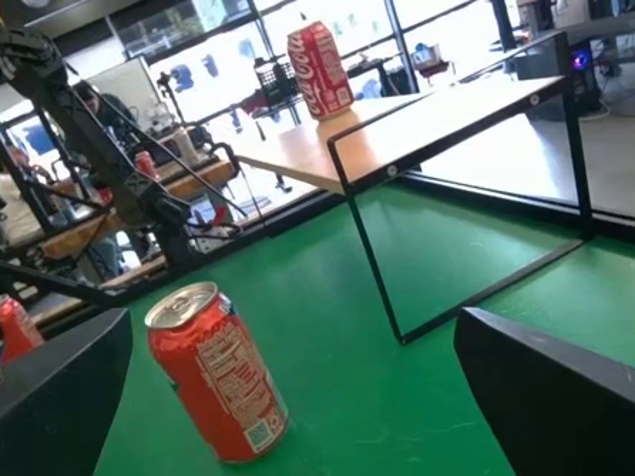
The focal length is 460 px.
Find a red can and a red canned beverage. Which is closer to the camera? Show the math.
Red can: pixel (322, 77), depth ≈ 59.5 cm
Red canned beverage: pixel (201, 344), depth ≈ 30.1 cm
Comparison: 30.1 < 59.5
Answer: red canned beverage
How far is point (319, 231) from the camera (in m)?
0.712
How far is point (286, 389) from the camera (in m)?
0.402
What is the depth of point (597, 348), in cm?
31.2
